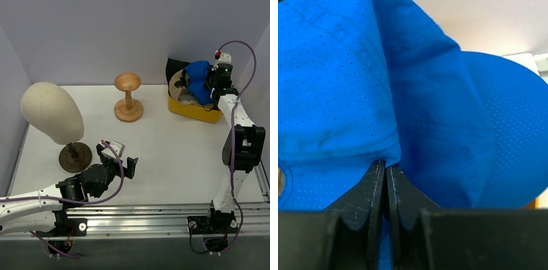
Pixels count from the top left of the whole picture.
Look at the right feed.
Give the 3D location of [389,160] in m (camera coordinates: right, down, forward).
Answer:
(-0.011, 0.012, 0.132)

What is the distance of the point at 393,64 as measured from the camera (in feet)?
0.54

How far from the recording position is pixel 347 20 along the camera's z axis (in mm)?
132

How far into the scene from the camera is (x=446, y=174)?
158 mm

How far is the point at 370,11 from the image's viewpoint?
0.13 metres

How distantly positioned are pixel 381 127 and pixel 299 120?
0.132ft

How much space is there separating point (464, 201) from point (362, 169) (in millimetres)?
61

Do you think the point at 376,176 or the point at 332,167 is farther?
the point at 332,167

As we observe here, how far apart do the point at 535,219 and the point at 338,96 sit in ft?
0.36

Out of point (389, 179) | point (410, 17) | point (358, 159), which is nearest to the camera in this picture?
point (389, 179)

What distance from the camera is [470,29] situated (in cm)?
33.9

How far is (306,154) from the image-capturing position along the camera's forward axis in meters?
0.13

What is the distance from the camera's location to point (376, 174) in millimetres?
115

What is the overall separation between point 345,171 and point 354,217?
0.07m

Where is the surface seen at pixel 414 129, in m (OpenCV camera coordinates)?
(0.000, -0.003, 0.164)

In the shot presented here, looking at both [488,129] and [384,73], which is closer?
[384,73]

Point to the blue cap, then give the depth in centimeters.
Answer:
(338,80), 13.0 centimeters

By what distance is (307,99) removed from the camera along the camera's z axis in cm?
13.0
